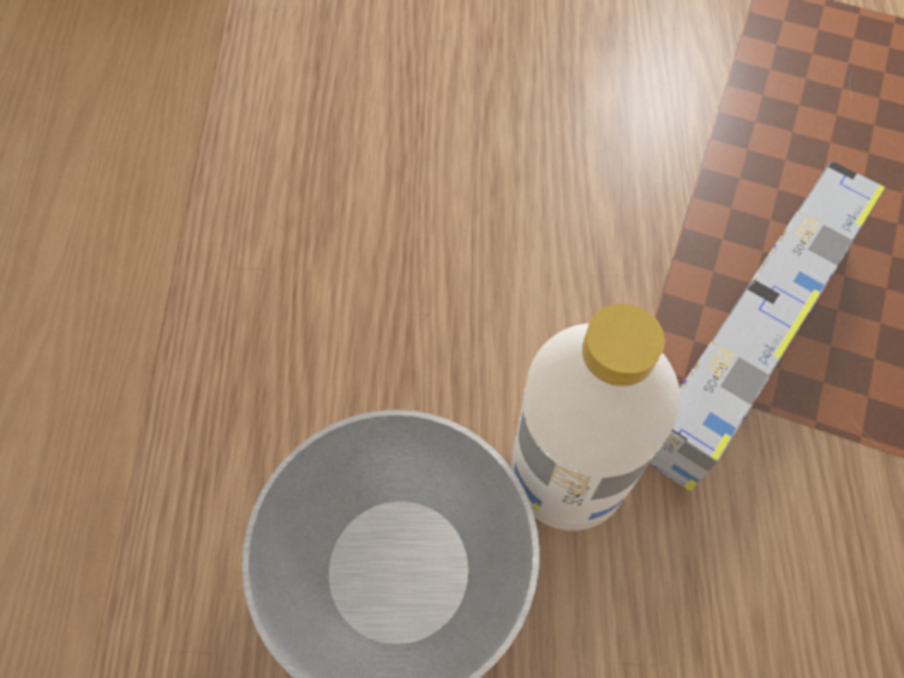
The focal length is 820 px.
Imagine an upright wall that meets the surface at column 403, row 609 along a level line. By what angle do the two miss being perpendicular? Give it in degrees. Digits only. 0
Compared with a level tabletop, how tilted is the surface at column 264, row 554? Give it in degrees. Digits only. 71
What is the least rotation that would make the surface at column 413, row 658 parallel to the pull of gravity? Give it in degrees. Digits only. 42
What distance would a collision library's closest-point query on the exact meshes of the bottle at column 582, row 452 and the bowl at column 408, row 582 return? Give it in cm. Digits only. 0.7
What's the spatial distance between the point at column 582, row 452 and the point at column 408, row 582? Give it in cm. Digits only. 14.9
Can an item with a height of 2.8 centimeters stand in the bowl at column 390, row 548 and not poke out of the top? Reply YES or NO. YES
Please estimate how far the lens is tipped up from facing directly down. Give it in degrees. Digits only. 26
